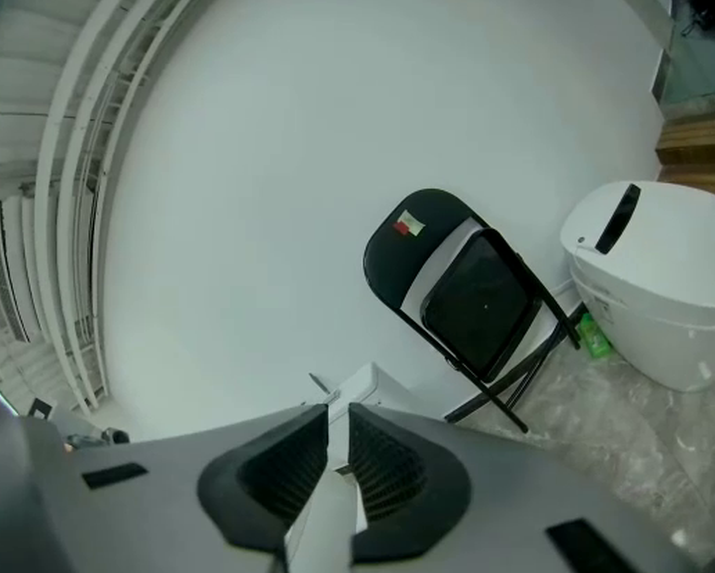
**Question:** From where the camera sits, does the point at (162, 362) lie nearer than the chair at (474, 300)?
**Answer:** No

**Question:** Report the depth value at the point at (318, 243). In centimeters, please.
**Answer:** 81.0 cm.

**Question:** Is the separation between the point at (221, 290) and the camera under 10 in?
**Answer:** No

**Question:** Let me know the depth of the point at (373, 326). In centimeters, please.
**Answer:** Close to 88.5 cm.

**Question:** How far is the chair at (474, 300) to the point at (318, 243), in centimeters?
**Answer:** It comes to 60.9 cm.

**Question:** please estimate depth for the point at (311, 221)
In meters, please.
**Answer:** Close to 0.788 m.

